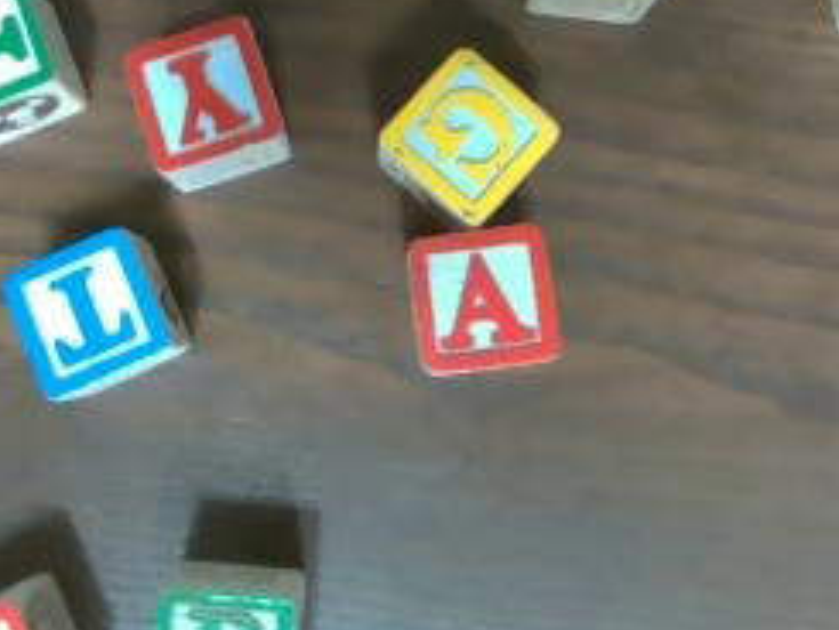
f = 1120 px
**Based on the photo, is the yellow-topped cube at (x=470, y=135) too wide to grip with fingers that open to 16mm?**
Yep

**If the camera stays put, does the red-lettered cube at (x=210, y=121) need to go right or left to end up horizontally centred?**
Right

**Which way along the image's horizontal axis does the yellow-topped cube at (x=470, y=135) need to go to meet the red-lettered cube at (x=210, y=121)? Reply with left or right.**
Left

